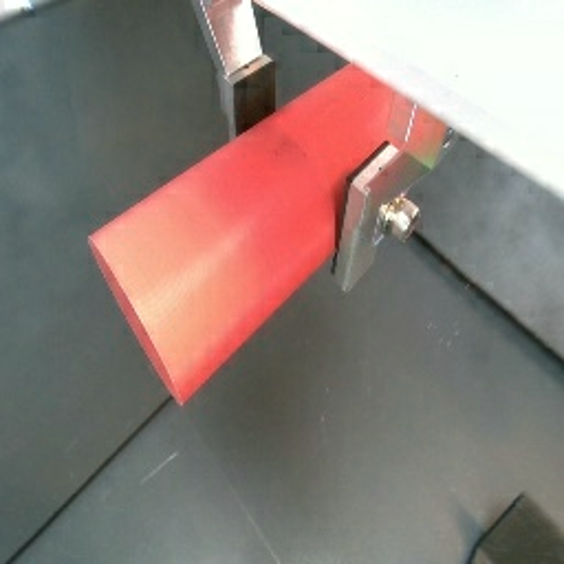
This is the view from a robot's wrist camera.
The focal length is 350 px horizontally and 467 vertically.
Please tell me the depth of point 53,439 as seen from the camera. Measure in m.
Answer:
approx. 0.227 meters
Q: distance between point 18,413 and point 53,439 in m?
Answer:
approx. 0.025 meters
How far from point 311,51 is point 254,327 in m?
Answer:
approx. 0.256 meters
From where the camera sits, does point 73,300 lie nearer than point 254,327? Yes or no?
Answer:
no
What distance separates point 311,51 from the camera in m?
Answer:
approx. 0.313 meters
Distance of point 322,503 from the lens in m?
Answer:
approx. 0.244 meters
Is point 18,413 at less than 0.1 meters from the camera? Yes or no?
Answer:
no
